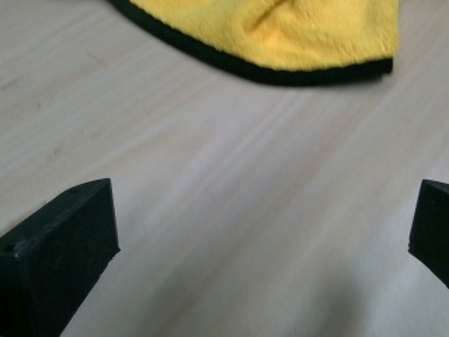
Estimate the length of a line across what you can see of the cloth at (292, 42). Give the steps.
Physical size ~ 13.6 cm
Edges: (166, 42), (397, 42)
Size in pixels = 397 - 166 = 231 px
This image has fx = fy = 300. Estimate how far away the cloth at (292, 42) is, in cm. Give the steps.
Depth = focal length * physical size / size in pixels = 300 * 13.6 / 231 = 17.7 cm
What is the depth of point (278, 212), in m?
0.129
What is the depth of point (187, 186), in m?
0.136
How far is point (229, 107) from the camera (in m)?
0.159
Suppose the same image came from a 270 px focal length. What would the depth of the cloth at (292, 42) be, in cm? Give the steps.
Depth = focal length * physical size / size in pixels = 270 * 13.6 / 231 = 15.9 cm
